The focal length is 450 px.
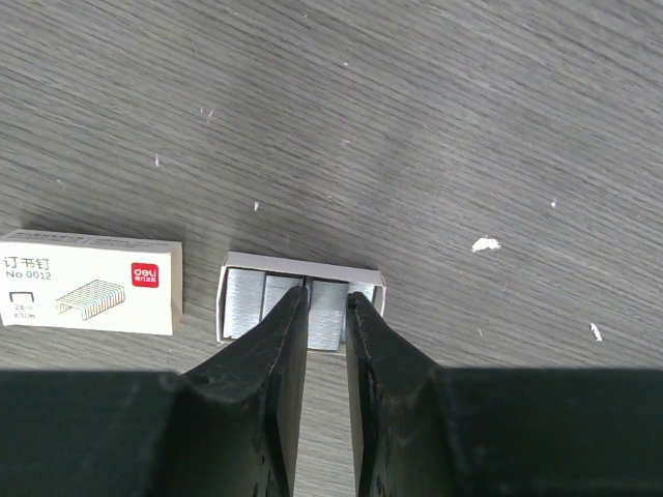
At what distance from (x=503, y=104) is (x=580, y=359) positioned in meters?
0.112

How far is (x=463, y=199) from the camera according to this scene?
0.156m

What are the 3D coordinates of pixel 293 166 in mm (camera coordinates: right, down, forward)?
(-12, -27, 149)

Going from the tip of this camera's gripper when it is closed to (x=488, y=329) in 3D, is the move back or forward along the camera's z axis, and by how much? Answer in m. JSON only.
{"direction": "forward", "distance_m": 0.027}

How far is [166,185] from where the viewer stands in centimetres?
14.9

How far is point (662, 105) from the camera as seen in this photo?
148mm

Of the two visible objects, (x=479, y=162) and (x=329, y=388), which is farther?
(x=329, y=388)

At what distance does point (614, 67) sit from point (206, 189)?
13.9 centimetres

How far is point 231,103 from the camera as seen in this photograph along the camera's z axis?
0.140m

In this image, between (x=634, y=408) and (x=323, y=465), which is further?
(x=323, y=465)

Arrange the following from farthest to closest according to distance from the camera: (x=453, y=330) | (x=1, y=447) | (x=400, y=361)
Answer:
(x=453, y=330) > (x=400, y=361) > (x=1, y=447)

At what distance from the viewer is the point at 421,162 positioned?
0.151 metres

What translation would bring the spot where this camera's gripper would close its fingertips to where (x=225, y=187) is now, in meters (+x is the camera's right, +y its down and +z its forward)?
(-0.033, -0.038, 0.001)

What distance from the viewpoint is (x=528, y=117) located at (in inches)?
5.79

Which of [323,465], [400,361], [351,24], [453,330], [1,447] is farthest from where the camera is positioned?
[323,465]

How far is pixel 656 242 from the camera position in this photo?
0.167 meters

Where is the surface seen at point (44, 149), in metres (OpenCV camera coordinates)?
(-0.092, -0.032, 0.142)

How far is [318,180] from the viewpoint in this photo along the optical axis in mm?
151

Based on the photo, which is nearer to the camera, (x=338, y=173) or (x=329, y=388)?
(x=338, y=173)

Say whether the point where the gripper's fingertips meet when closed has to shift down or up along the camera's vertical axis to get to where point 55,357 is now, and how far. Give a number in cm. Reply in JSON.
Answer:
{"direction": "down", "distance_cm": 2.4}

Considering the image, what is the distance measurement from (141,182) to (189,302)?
0.046 m

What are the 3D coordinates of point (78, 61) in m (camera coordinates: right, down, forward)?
(-0.076, -0.056, 0.134)

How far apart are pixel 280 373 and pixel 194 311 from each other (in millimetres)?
92

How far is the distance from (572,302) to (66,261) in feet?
0.594

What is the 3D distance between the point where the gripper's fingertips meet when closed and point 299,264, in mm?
17

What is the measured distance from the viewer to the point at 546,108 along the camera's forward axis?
0.480 feet

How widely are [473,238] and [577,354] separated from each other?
0.073 meters
